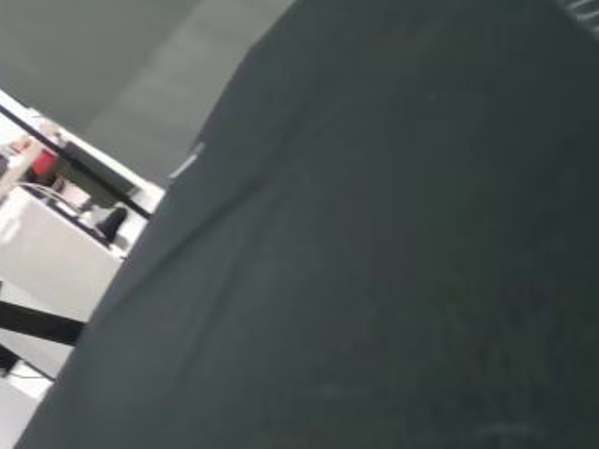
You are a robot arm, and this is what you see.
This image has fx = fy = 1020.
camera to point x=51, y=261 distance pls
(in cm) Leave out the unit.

244.5

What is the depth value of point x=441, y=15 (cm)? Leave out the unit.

46.5

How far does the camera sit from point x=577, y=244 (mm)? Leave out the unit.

244

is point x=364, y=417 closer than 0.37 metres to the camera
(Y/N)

Y

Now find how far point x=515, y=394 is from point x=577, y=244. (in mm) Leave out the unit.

42

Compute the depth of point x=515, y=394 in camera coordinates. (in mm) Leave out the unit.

224

